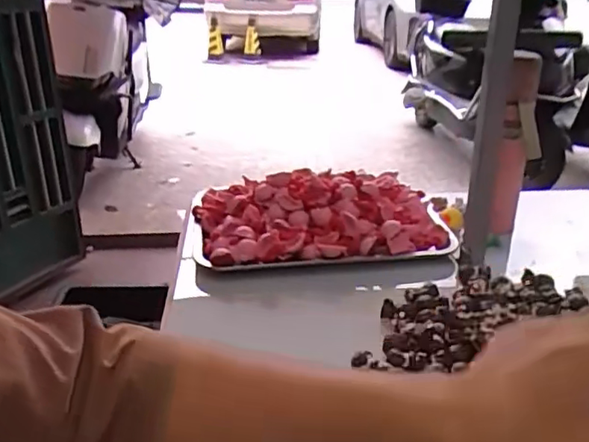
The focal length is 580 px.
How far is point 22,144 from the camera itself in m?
1.954

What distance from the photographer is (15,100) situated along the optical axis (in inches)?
74.25

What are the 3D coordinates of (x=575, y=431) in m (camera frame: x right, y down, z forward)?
(0.162, 0.122, 0.328)

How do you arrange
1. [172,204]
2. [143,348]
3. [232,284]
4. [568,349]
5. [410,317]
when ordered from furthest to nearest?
[172,204], [232,284], [410,317], [143,348], [568,349]

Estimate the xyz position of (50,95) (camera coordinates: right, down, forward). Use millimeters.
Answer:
(-831, -429, 2018)

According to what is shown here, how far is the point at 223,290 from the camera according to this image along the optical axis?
2.434 feet

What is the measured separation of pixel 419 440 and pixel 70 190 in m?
2.046

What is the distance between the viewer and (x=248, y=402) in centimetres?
36.6

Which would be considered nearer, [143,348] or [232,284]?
[143,348]

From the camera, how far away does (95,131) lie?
106.64 inches

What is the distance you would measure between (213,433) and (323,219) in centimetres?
43.1

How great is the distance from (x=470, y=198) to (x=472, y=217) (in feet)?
0.128

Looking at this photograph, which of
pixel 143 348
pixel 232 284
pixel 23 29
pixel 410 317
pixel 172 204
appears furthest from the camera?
pixel 172 204

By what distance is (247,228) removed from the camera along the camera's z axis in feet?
2.450

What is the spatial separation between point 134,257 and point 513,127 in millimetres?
1798

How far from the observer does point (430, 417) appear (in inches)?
13.47

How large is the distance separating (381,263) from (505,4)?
1.096 ft

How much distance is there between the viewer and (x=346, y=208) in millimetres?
780

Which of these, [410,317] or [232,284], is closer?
[410,317]

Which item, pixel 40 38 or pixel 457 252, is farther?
pixel 40 38

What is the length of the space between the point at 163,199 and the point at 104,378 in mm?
2490

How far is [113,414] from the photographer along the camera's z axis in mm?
351

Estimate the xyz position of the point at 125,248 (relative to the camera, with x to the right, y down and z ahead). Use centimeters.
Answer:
(-66.1, 10.7, 231.0)
